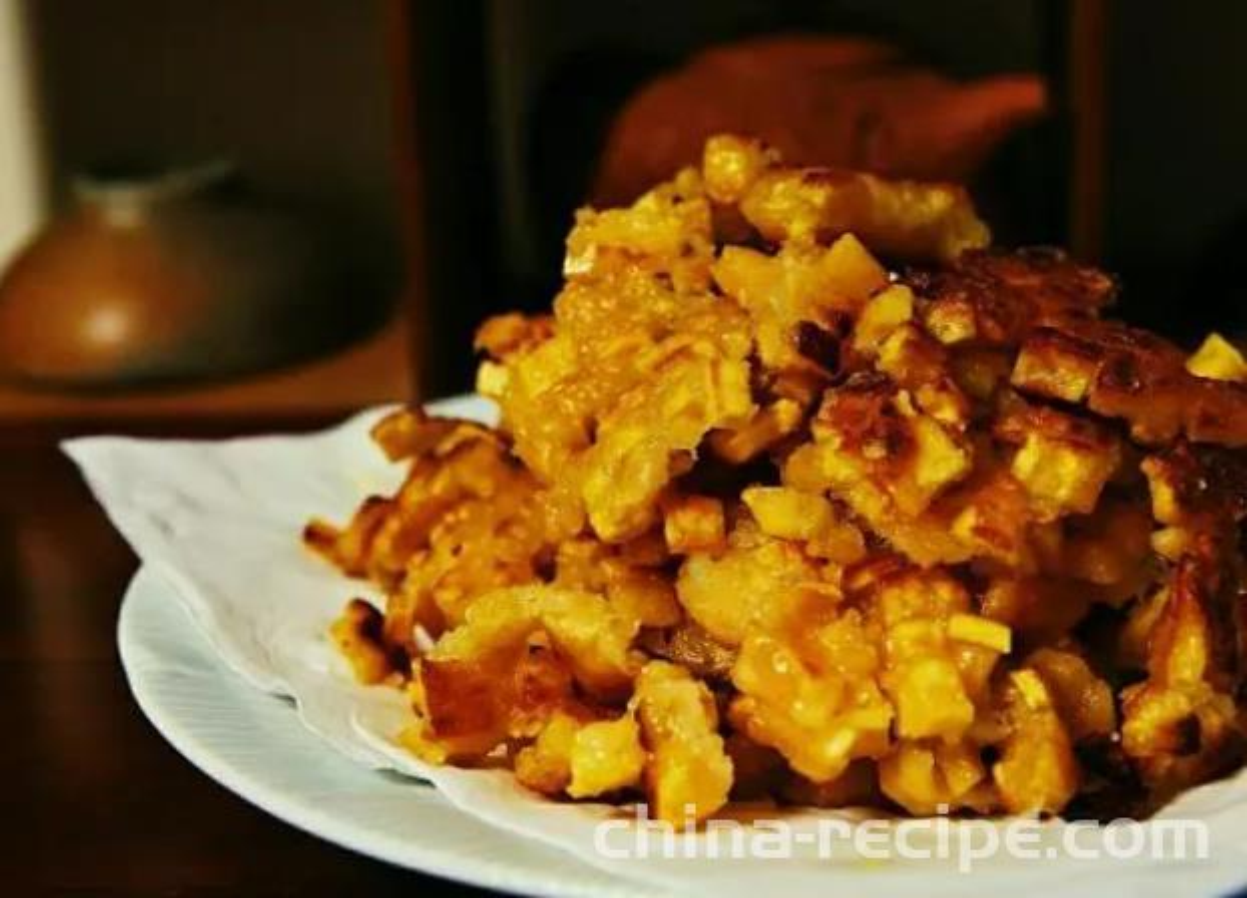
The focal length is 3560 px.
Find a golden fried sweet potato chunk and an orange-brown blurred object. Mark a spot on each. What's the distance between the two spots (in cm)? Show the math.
Golden fried sweet potato chunk: at (865, 213), depth ≈ 71.1 cm
Orange-brown blurred object: at (816, 113), depth ≈ 104.4 cm
Gap across the image ≈ 5.2 cm
Depth gap = 104.4 - 71.1 = 33.3 cm
Straight-line distance = sqrt(gap across the image^2 + depth gap^2) = sqrt(5.2^2 + 33.3^2) = 33.7 cm
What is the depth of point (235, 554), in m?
0.787
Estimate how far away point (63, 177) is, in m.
1.206
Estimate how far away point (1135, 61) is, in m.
1.143
